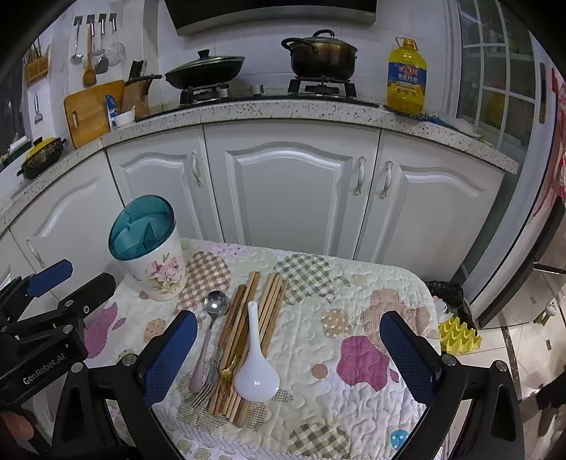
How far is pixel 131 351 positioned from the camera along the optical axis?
0.822ft

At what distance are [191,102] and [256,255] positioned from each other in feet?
2.18

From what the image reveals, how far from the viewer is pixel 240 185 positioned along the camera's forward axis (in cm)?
59.4

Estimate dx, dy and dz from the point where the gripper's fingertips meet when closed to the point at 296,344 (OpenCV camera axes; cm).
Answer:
(1.4, 9.1, 15.1)

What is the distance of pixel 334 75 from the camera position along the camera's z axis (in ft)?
1.69

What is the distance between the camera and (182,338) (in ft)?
0.30

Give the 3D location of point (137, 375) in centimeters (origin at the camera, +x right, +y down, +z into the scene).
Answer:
(-5.5, 4.6, 5.8)

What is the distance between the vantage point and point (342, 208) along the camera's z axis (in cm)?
59.0

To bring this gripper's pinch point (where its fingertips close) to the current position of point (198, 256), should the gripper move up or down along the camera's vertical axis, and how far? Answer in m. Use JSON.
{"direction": "up", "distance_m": 0.026}

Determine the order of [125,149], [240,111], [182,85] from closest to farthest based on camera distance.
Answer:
[240,111]
[125,149]
[182,85]

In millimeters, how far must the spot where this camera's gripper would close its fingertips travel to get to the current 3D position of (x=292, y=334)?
182

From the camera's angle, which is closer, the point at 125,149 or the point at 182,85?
the point at 125,149

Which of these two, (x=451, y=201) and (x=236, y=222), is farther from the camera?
(x=236, y=222)

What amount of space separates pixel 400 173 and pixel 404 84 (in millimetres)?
507

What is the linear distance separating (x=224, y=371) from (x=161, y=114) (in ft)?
2.34

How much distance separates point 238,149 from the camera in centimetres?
51.8

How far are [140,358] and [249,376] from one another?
7.87 inches

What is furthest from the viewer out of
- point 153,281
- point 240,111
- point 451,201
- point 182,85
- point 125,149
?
point 182,85

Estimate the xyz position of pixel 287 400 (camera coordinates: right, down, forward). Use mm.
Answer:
(3, 181, 220)

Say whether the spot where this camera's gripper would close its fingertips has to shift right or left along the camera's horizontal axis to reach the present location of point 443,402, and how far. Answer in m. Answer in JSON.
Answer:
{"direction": "right", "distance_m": 0.049}

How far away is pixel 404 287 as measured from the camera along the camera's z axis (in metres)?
0.34

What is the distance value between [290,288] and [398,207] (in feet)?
1.35

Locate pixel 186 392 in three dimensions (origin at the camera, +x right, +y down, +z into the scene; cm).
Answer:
(-12.9, 18.4, 21.9)

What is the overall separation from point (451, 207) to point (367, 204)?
27.6cm

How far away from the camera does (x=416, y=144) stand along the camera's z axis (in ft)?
1.37

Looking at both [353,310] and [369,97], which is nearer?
[353,310]

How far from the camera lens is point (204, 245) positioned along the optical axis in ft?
1.43
